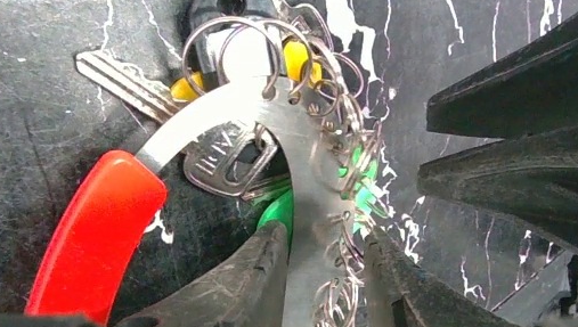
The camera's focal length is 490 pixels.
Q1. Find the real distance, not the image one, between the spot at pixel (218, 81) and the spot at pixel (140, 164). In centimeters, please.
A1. 2.8 centimeters

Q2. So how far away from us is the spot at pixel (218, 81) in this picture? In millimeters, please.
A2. 125 millimeters

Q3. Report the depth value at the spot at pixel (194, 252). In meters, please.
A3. 0.141 meters

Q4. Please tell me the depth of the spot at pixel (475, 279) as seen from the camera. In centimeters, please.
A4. 24.8 centimeters

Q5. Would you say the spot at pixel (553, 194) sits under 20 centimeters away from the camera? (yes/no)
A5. yes

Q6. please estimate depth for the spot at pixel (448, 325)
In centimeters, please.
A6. 7.1 centimeters

